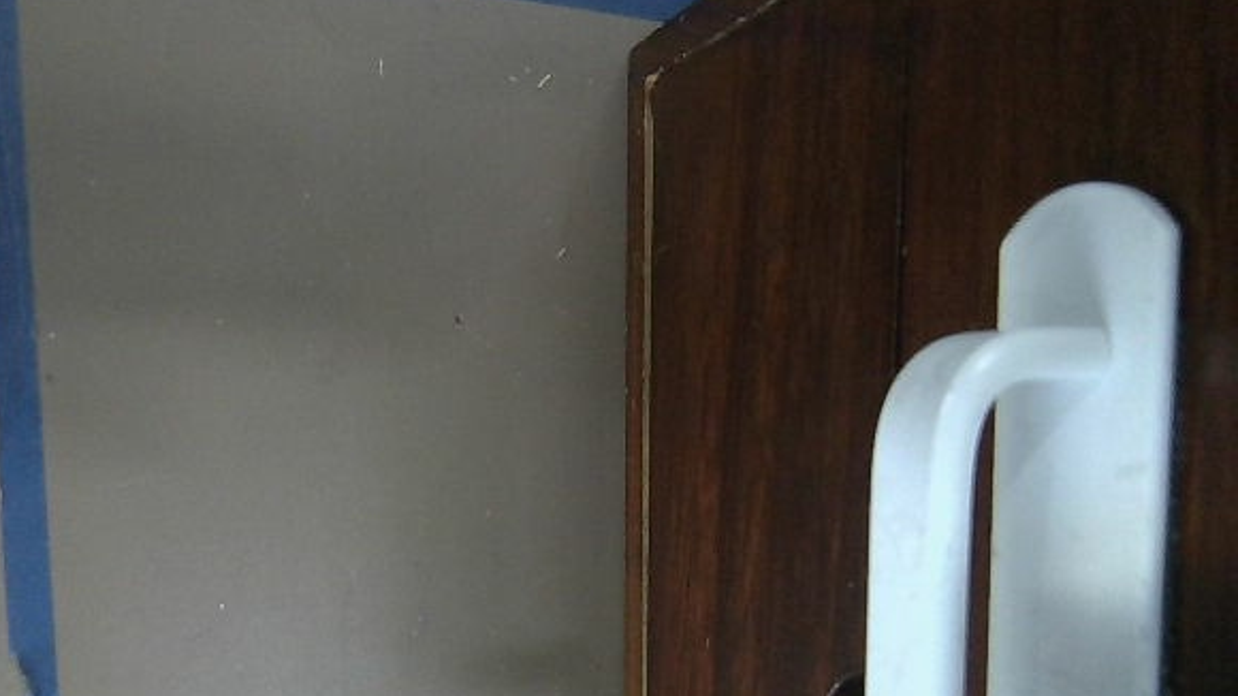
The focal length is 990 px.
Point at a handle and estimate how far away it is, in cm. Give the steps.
Position in the image: (1089, 261)
Endpoints: (869, 584), (1159, 598)
Size in pixels = √((1159 - 869)² + (598 - 584)²) = 290 px
Physical size ≈ 3.9 cm
Depth = focal length · physical size / size in pixels = 990 · 3.9 / 290 = 13.3 cm
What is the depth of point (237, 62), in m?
0.246
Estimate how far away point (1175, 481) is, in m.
0.137
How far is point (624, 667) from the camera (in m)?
0.302
